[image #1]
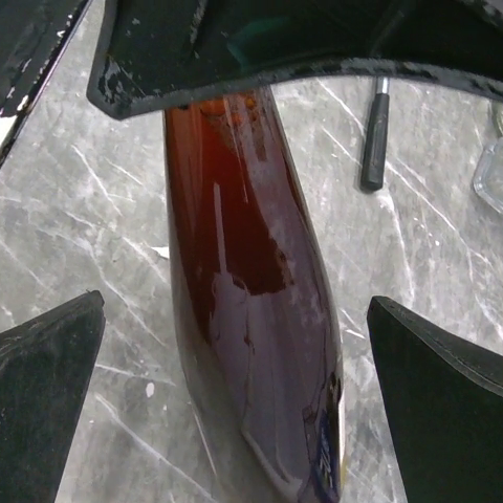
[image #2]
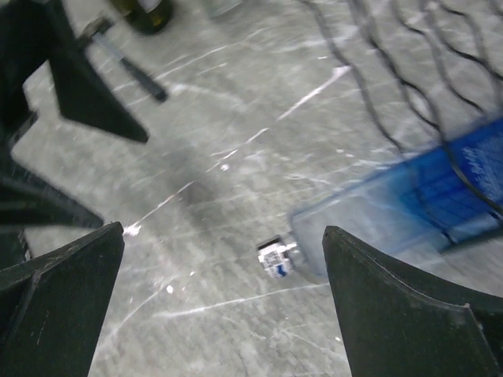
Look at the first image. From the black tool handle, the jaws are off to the left as seen in the photo.
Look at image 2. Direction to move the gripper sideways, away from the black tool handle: right.
